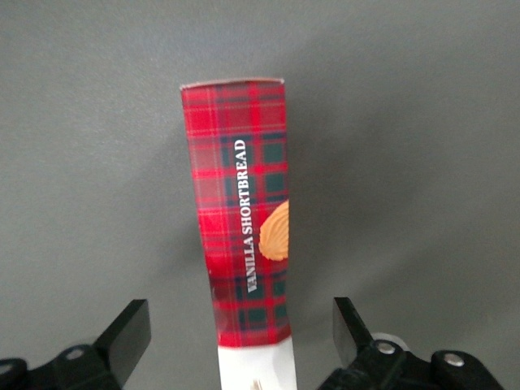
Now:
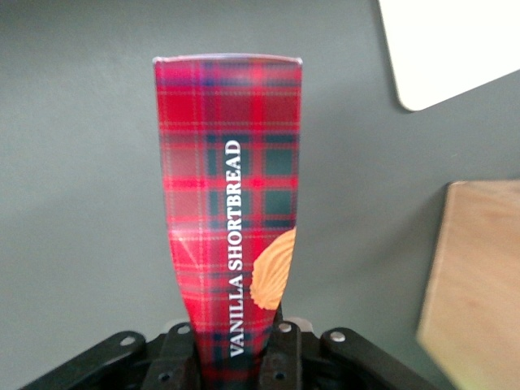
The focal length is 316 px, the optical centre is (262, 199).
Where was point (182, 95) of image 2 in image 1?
moved
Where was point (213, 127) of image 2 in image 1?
moved
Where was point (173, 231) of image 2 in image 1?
moved
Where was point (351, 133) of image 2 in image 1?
out of view
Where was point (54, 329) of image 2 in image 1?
out of view
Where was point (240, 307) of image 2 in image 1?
moved
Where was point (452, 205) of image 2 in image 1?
out of view
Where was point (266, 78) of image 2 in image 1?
moved
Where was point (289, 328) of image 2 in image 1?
on the gripper
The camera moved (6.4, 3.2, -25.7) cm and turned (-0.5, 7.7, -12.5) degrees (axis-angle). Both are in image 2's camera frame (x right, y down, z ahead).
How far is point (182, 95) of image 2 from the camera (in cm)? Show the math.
Match in image 1: it moved, so can't triangulate
Depth ≈ 8.1 cm
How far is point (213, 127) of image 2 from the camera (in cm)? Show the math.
Match in image 1: it moved, so can't triangulate
Depth ≈ 8.3 cm
